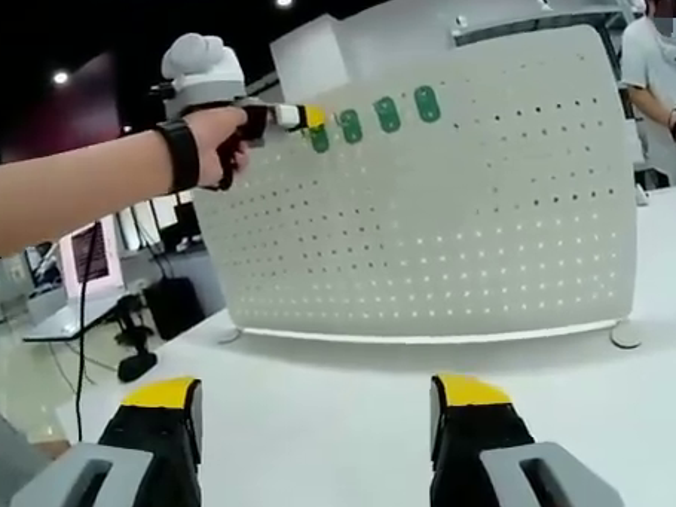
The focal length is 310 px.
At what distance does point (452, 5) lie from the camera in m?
1.997

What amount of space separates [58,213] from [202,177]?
12.3 centimetres

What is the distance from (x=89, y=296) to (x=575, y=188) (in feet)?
3.745

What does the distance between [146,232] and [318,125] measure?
19.100 feet

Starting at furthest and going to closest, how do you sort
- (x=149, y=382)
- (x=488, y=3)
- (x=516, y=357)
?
1. (x=488, y=3)
2. (x=149, y=382)
3. (x=516, y=357)

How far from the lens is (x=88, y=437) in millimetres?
302

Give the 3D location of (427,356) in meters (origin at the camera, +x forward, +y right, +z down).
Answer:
(0.403, 0.123, 0.141)

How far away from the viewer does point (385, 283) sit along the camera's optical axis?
0.437 metres

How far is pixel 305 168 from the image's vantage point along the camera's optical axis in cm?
43.4

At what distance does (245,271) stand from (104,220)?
1.735 ft

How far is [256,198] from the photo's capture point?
0.494 m

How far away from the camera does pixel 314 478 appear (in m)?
0.246

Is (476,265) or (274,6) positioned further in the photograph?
(274,6)

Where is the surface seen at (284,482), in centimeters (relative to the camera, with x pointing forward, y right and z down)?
(24.3, -4.7, 22.4)

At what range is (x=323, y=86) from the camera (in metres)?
2.554

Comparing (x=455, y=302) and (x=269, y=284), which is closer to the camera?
(x=455, y=302)

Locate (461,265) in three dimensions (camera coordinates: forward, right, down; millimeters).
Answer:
(377, 156, 16)

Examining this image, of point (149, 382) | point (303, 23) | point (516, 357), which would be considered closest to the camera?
point (516, 357)

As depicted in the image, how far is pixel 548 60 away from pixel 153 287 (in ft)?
9.715

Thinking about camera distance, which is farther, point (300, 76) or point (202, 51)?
point (300, 76)

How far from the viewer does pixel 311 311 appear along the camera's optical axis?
0.521 metres

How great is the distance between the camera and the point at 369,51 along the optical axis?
8.174 ft

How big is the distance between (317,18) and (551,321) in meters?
3.099
